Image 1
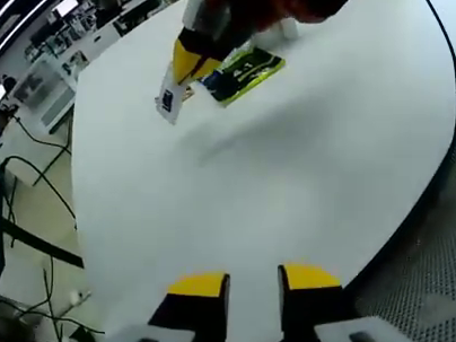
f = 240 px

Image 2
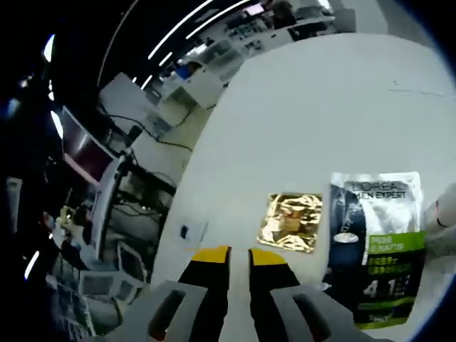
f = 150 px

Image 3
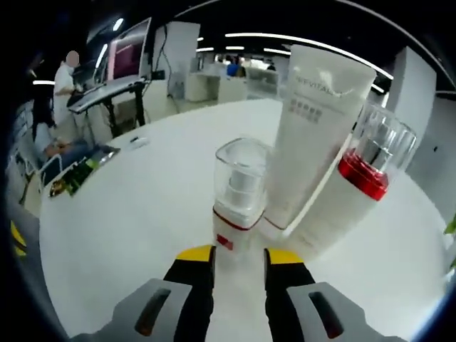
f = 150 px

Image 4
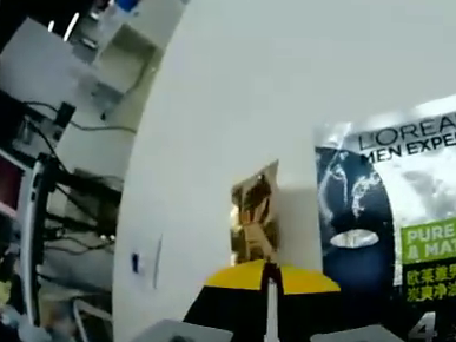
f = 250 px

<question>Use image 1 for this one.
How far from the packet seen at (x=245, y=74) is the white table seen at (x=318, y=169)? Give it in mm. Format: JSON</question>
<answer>{"result_mm": 194}</answer>
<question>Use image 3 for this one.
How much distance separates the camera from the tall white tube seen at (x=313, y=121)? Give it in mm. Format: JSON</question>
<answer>{"result_mm": 80}</answer>
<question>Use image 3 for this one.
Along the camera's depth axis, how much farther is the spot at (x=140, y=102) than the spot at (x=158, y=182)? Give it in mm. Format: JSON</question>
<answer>{"result_mm": 315}</answer>
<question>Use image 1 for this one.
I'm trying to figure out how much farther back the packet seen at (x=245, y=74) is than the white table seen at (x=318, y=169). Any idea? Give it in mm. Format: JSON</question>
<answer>{"result_mm": 117}</answer>
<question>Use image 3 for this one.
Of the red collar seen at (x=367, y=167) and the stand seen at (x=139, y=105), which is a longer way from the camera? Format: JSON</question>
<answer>{"result": "stand"}</answer>
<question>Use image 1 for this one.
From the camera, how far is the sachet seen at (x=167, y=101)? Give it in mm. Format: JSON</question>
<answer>{"result_mm": 255}</answer>
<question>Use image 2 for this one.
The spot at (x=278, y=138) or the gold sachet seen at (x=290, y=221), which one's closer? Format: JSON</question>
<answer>{"result": "gold sachet seen at (x=290, y=221)"}</answer>
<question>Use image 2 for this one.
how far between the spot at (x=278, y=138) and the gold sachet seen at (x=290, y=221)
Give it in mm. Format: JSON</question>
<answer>{"result_mm": 128}</answer>
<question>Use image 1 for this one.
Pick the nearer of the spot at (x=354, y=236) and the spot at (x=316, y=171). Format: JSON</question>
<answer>{"result": "spot at (x=354, y=236)"}</answer>
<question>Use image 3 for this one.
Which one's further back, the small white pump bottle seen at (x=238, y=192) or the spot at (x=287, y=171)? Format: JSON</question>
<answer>{"result": "spot at (x=287, y=171)"}</answer>
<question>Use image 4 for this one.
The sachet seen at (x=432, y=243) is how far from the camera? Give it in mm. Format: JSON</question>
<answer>{"result_mm": 80}</answer>
